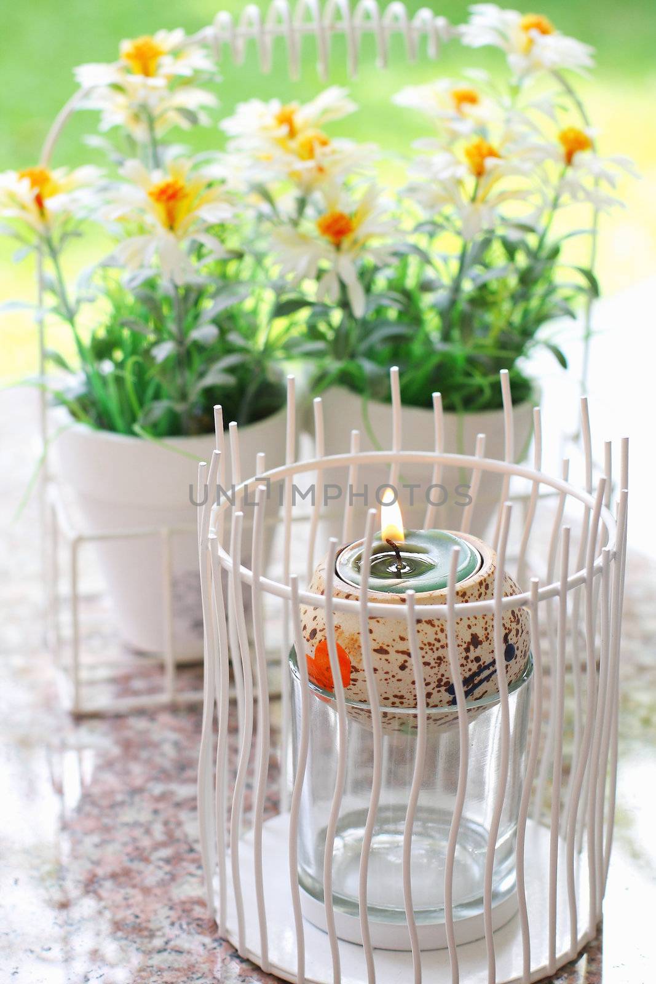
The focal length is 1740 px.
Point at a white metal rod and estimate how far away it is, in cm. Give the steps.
Location: (264, 726)
Endpoints: (260, 485), (264, 969)
Size in the image = √((264 − 260)² + (969 − 485)²) = 484 px
Actual size ≈ 14.9 cm
Distance from the camera = focal length × actual size / size in the image = 1740 × 14.9 / 484 = 53.6 cm
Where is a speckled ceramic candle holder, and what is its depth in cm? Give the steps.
Location: (427, 642)
Endpoints: (307, 662), (529, 632)
Size in the image = √((529 − 307)² + (662 − 632)²) = 224 px
Actual size ≈ 6.8 cm
Distance from the camera = focal length × actual size / size in the image = 1740 × 6.8 / 224 = 52.8 cm
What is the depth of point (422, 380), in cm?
71.3
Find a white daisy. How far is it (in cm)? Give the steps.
Location: (149, 86)
Endpoints: (80, 103), (214, 72)
Size in the image = √((214 − 80)² + (103 − 72)²) = 138 px
Actual size ≈ 5.5 cm
Distance from the camera = focal length × actual size / size in the image = 1740 × 5.5 / 138 = 69.3 cm
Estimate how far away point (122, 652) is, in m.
0.748
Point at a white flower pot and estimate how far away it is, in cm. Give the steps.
Location: (150, 504)
Endpoints: (149, 441), (158, 652)
Size in the image = √((158 − 149)² + (652 − 441)²) = 211 px
Actual size ≈ 8.6 cm
Distance from the camera = focal length × actual size / size in the image = 1740 × 8.6 / 211 = 70.9 cm
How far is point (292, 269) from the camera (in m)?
0.669
